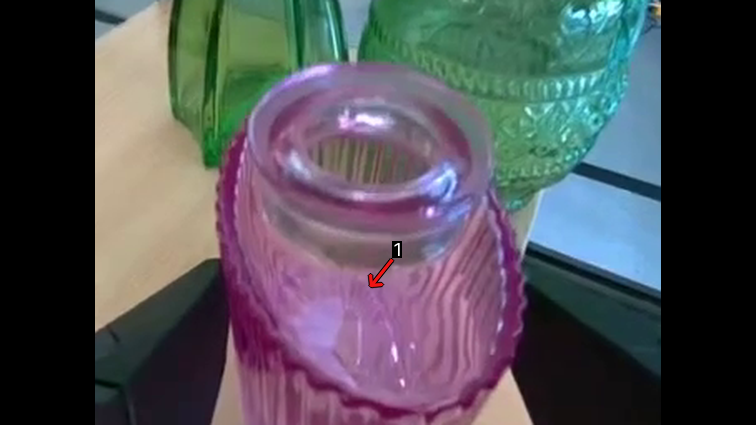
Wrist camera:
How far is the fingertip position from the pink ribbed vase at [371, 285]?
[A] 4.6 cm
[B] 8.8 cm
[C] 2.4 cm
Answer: [C] 2.4 cm
